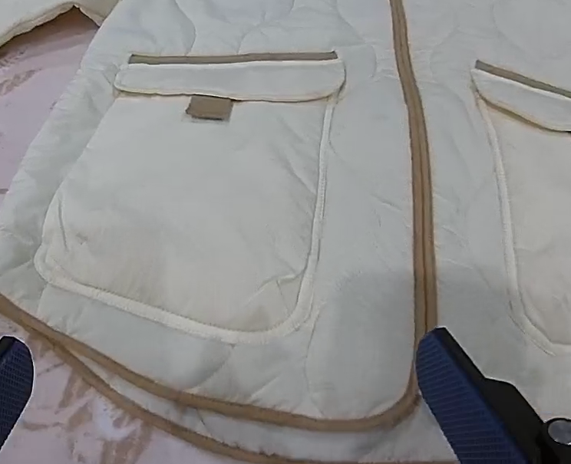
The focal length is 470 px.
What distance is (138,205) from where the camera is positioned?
0.259 metres

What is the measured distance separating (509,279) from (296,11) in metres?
0.268

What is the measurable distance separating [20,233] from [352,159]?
20.2 centimetres

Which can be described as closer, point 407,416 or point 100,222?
point 407,416

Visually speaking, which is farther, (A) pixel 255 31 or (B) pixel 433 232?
(A) pixel 255 31

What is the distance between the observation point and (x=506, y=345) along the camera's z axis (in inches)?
8.78

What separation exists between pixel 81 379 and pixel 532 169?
29.6 centimetres

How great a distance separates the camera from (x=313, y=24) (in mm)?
355

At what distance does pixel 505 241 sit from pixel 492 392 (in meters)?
0.188

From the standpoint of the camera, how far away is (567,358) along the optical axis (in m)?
0.218

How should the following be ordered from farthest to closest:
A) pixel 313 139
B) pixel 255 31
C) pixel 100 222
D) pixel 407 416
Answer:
pixel 255 31 → pixel 313 139 → pixel 100 222 → pixel 407 416

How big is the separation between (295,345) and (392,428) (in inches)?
2.63

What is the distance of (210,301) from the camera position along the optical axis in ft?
0.767

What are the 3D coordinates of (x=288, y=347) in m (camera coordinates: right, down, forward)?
(0.002, 0.055, 0.224)

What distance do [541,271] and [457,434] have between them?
185 millimetres

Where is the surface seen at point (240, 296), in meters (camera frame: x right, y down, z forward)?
(-0.022, 0.032, 0.236)

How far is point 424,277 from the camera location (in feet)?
0.796

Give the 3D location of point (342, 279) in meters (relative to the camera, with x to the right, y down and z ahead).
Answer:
(0.029, 0.024, 0.241)

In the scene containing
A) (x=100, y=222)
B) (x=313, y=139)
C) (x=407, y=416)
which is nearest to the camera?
(x=407, y=416)

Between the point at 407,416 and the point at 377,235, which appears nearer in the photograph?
the point at 407,416

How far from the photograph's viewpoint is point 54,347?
23.3 cm

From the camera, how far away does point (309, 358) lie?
222mm

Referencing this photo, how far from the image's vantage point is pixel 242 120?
0.294 m
